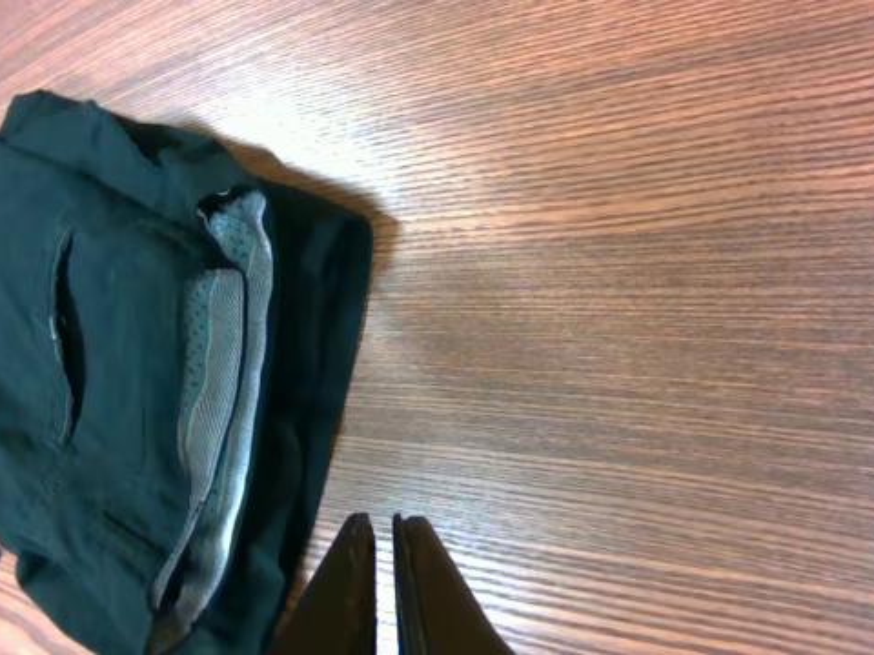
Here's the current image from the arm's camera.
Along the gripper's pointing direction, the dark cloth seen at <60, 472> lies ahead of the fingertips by 18 cm.
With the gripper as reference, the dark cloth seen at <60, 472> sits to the left.
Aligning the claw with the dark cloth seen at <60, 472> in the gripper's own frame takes 18 cm to the left and 13 cm down.
